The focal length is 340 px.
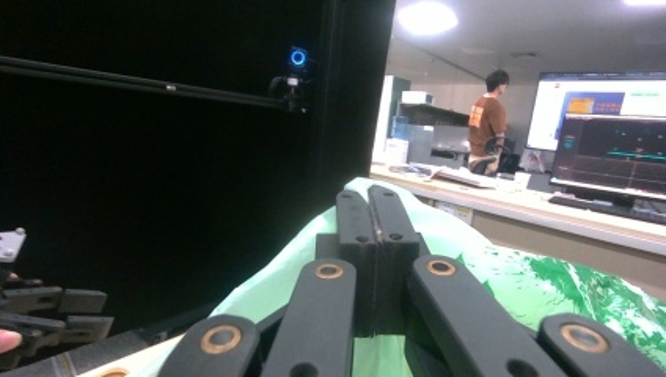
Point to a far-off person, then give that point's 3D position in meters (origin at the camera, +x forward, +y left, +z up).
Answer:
(486, 118), at (3.045, -1.373, 0.629)

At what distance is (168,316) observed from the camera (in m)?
1.41

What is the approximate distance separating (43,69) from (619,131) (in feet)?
7.10

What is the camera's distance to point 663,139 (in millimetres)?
1428

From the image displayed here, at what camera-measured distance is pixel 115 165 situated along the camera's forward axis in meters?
1.12

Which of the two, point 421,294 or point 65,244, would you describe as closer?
point 421,294

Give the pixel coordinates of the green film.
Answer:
[550,307]

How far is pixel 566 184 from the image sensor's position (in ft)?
5.55

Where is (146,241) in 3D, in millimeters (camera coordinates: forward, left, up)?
(1253, 684, -193)

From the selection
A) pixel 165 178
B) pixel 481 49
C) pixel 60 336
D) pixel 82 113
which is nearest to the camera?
pixel 60 336

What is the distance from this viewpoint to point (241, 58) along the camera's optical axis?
1.33 metres

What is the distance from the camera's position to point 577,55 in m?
4.09

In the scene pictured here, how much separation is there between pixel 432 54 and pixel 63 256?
5421 mm

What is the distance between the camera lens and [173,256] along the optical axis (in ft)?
4.43

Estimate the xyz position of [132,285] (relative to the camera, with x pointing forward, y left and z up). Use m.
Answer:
(1.263, 0.743, -0.358)

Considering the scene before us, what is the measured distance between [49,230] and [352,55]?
4.136 ft

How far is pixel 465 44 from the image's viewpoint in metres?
4.92

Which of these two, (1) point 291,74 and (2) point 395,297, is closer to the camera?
(2) point 395,297

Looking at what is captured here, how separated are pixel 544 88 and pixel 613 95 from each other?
0.70 metres
